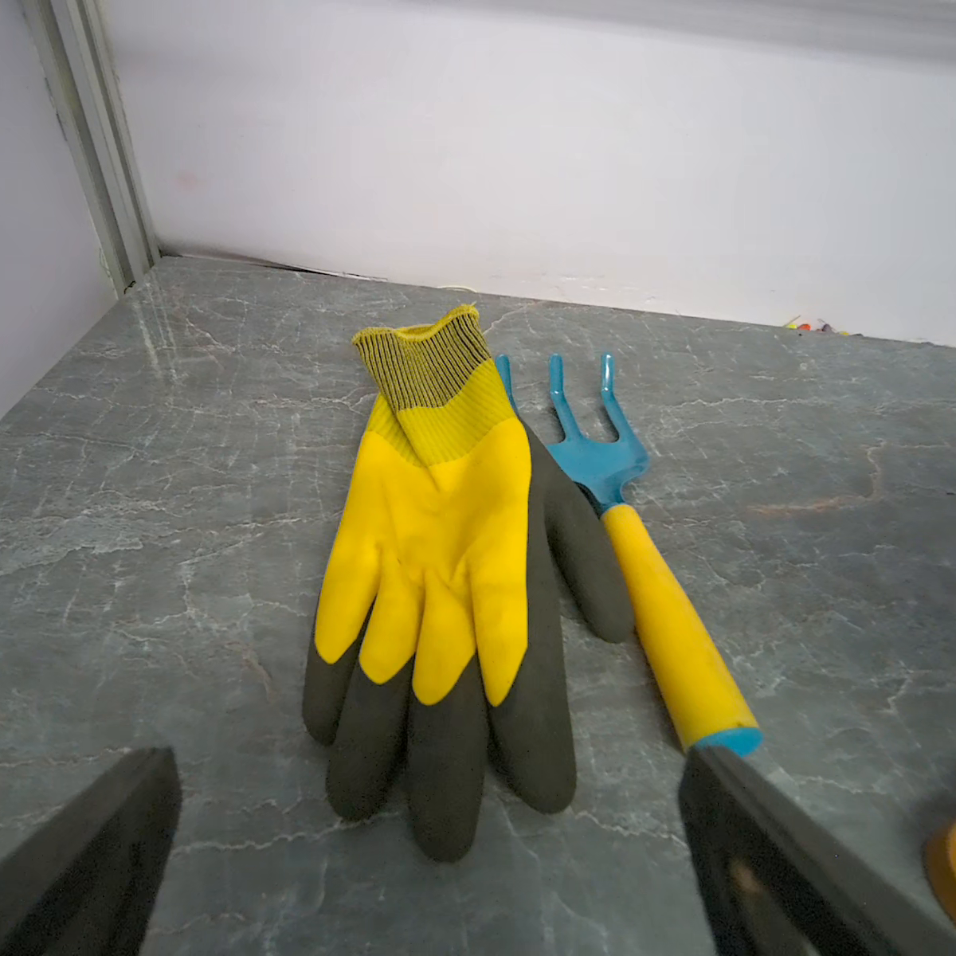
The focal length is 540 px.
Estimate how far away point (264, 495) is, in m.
0.262
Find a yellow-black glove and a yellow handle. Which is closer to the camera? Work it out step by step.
Yellow-black glove: pixel (463, 512), depth: about 23.1 cm
Yellow handle: pixel (712, 718), depth: about 17.9 cm
Compare the depths: 17.9 < 23.1
Answer: yellow handle
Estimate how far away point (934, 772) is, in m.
0.193
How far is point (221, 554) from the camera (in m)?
0.237
